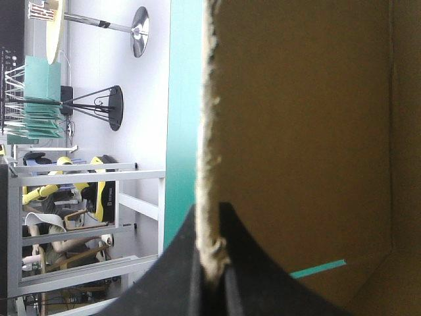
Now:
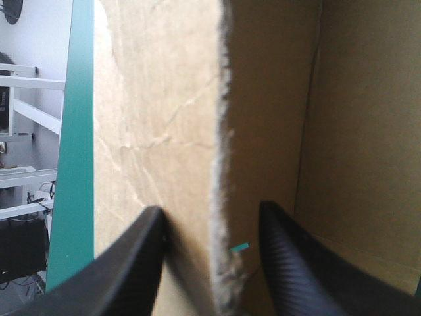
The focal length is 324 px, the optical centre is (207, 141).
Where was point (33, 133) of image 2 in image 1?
[135, 223]
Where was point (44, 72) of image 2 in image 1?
[143, 166]
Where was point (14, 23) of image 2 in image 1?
[117, 129]
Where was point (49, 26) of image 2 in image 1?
[145, 126]
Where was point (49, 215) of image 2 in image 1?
hidden
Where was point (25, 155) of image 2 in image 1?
[129, 245]
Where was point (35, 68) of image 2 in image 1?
[135, 163]
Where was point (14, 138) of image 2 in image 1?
[120, 229]
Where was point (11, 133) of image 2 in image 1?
[117, 225]
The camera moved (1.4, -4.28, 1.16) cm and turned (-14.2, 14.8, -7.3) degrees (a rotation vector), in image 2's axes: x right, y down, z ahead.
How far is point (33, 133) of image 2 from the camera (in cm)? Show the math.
Match in image 1: (135, 223)
Lens distortion: small
With the camera's turn undone = (135, 223) rotated by (14.2, -14.8, 7.3) degrees = (37, 129)
Shift in x = 37 - 33 = 4 px, too small to triangulate
Depth by eye ≈ 261.9 cm
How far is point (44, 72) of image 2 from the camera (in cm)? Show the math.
Match in image 1: (143, 166)
Lens distortion: small
With the camera's turn undone = (143, 166) rotated by (14.2, -14.8, 7.3) degrees = (50, 68)
Shift in x = 50 - 44 = 6 px, too small to triangulate
Depth by eye ≈ 249.2 cm
